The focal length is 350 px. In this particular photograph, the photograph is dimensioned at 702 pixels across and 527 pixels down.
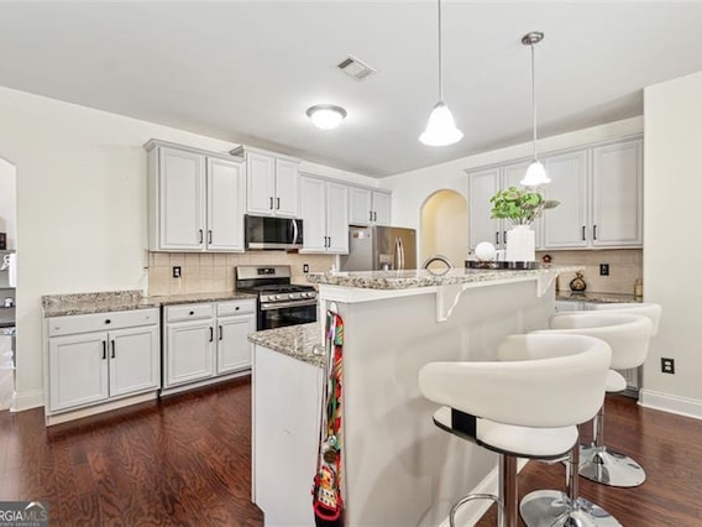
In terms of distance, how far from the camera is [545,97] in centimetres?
302

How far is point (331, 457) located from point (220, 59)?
8.68 ft

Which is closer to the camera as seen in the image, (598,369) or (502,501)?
(598,369)

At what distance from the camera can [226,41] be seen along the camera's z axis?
2338 mm

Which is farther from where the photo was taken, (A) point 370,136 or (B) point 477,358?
(A) point 370,136

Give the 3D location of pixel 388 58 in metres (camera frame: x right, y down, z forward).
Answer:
(0.27, -1.44, 2.47)

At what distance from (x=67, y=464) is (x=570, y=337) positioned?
2968 mm

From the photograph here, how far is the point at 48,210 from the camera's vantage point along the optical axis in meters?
3.25

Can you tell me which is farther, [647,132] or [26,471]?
[647,132]

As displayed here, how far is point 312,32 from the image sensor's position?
7.30 ft

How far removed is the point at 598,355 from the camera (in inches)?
38.8

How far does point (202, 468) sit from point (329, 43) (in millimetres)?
2808

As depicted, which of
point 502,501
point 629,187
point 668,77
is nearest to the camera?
point 502,501

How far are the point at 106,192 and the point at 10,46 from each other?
52.1 inches

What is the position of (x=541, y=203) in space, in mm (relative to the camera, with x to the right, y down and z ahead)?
(1116, -349, 2002)

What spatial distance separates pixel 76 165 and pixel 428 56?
3.26m

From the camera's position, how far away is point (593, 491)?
6.07ft

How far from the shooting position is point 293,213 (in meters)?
4.53

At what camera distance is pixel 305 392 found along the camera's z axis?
56.2 inches

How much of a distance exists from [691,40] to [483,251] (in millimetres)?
2051

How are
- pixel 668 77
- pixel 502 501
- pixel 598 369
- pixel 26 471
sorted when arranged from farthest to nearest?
pixel 668 77 → pixel 26 471 → pixel 502 501 → pixel 598 369

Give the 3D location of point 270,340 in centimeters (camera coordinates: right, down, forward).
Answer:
(-37, 35, 163)

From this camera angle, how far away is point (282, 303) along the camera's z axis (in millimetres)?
4093
